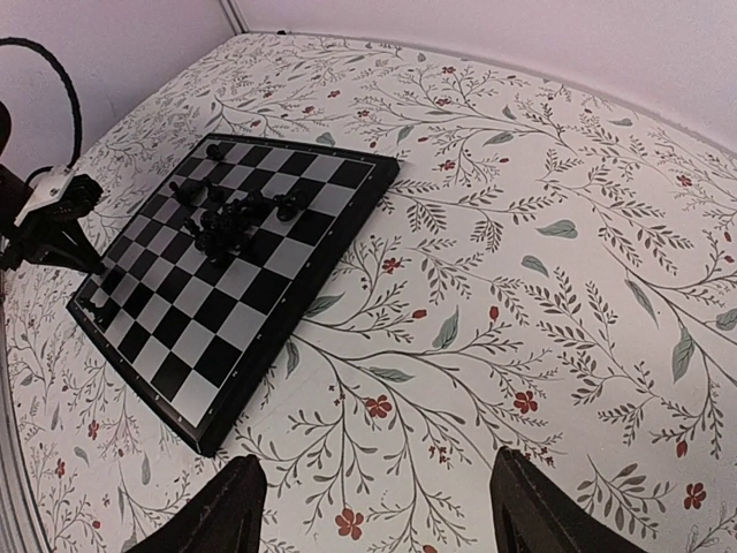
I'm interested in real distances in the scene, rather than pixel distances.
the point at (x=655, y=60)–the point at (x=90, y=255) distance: 62.8 centimeters
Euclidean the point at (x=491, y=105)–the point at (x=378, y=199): 17.2 centimeters
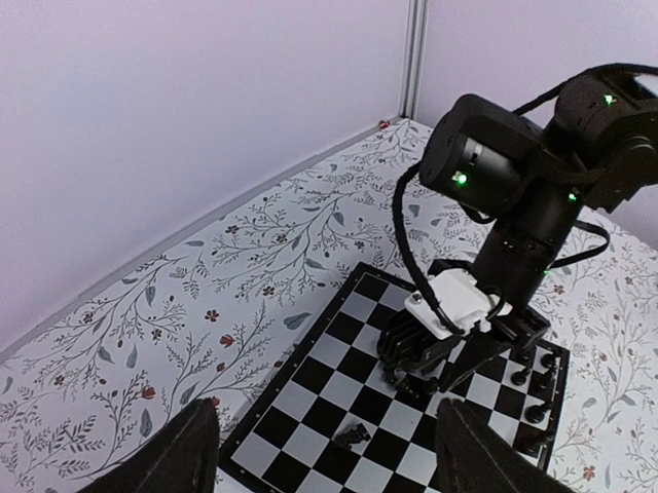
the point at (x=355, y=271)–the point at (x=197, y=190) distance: 26.6 centimeters
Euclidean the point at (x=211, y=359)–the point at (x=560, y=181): 35.5 centimeters
